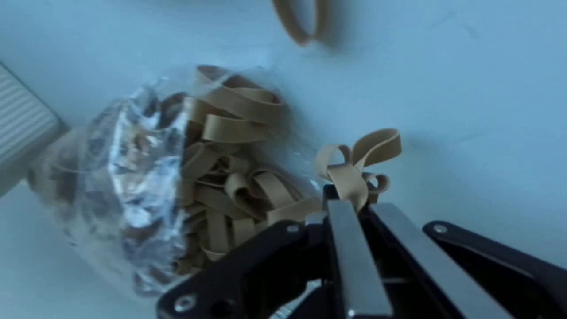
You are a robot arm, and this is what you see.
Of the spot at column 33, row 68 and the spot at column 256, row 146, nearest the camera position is the spot at column 256, row 146.
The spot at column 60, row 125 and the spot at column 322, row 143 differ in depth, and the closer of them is the spot at column 322, row 143.
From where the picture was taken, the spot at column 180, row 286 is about 0.087 m away.
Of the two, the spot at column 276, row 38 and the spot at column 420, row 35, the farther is the spot at column 276, row 38.
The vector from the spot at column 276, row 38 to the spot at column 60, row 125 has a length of 0.264 m.
